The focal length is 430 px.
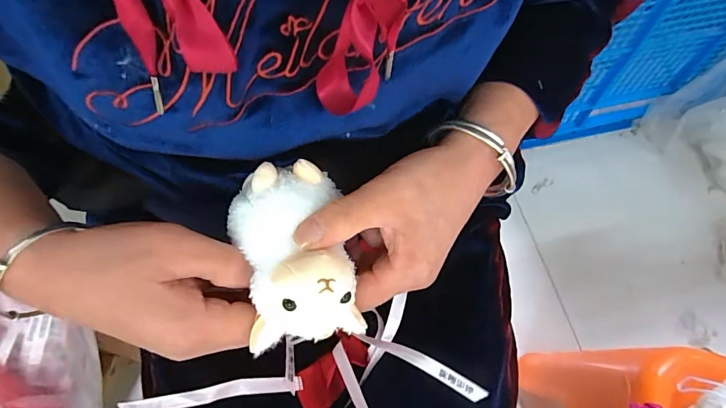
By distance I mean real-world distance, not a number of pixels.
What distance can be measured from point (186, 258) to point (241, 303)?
42 mm

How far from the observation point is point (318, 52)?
0.728ft

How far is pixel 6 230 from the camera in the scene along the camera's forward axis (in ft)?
0.745

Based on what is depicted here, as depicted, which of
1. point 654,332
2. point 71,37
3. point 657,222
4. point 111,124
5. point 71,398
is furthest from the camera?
point 657,222

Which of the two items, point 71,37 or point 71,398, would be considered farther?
point 71,398

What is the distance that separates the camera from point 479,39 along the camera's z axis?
0.827 feet

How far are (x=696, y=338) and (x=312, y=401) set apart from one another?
74.5 centimetres

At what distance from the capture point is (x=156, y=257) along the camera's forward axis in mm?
222

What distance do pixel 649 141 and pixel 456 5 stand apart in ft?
2.841

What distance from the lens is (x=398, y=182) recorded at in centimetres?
25.2

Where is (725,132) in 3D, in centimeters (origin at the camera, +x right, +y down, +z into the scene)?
(66.6, -13.1, 79.4)

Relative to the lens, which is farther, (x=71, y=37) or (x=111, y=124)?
(x=111, y=124)

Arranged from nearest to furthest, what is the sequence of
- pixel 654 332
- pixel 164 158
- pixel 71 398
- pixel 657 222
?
pixel 164 158 < pixel 71 398 < pixel 654 332 < pixel 657 222

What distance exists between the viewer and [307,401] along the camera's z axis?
306 millimetres

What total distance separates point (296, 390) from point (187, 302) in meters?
0.121

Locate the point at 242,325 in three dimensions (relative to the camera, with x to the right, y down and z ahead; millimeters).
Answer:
(-68, 69, 243)

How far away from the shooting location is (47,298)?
0.218 meters

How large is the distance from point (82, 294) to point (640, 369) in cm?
48.5

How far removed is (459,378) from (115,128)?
0.882ft

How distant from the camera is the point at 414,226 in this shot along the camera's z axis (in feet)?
0.839

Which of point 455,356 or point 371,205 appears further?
point 455,356

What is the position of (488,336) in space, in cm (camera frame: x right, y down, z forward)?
(9.5, 10.1, 32.9)

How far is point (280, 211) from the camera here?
0.243 meters
